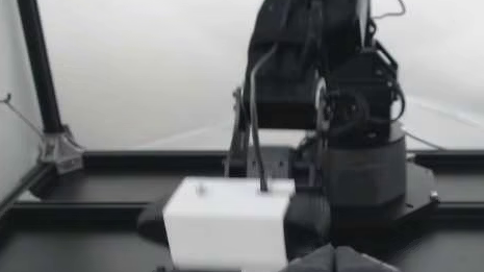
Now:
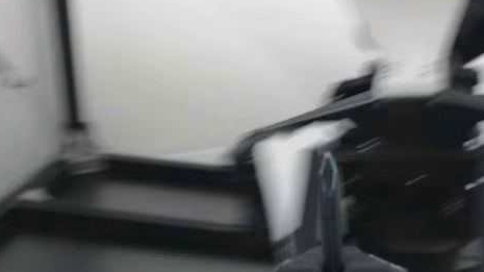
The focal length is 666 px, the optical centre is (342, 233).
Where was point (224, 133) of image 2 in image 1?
[188, 120]
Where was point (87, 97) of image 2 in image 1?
[60, 102]
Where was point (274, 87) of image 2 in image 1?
[228, 72]
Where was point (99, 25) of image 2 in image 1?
[62, 35]
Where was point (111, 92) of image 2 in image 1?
[81, 94]
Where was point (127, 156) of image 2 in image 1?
[104, 151]
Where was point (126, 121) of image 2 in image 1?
[98, 119]
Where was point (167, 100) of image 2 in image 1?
[132, 96]
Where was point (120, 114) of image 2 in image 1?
[91, 113]
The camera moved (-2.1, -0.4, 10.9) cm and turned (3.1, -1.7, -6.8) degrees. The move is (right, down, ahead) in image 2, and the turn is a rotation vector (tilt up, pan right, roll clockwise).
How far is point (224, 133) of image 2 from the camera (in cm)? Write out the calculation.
In image 1: (188, 120)
Lens distortion: small
Corrected for the turn = (188, 120) rotated by (-3.1, 1.7, 6.8) degrees = (222, 141)
Disparity in y = 141 - 133 = 8 px, too small to triangulate
Depth ~ 91.6 cm
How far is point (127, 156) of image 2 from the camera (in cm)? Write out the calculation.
In image 1: (104, 151)
Lens distortion: small
Corrected for the turn = (104, 151) rotated by (-3.1, 1.7, 6.8) degrees = (136, 162)
Disparity in x = 136 - 127 = 9 px, too small to triangulate
Depth ~ 85.8 cm
